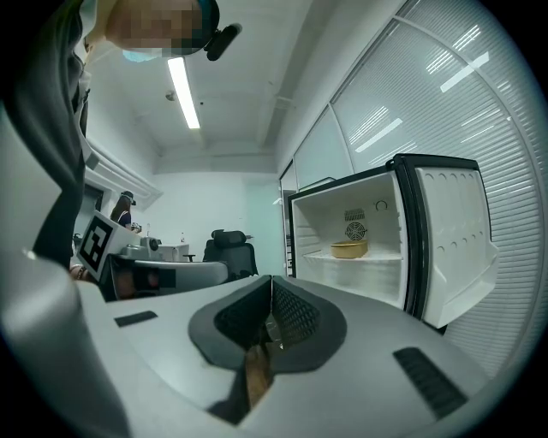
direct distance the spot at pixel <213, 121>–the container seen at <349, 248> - 10.0 feet
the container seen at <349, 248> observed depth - 1.3 feet
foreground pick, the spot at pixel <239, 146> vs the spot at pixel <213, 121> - the spot at pixel <213, 121>
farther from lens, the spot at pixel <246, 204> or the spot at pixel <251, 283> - the spot at pixel <246, 204>
